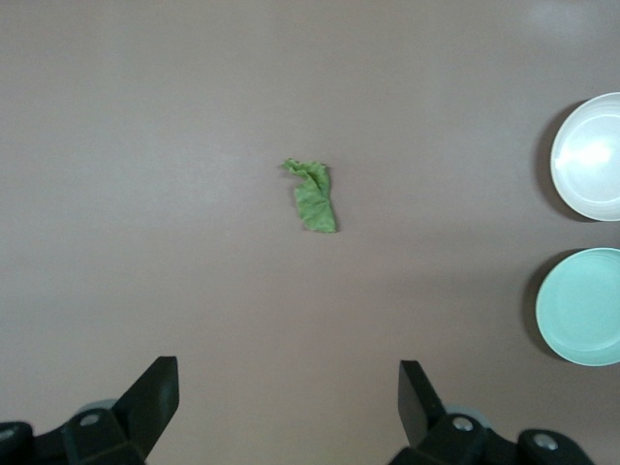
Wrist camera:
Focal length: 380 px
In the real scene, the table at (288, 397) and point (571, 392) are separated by 49 centimetres, point to point.
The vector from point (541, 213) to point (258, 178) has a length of 47 centimetres.
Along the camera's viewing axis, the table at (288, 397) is 66 centimetres out.
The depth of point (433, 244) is 62 centimetres.
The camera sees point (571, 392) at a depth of 64 centimetres.
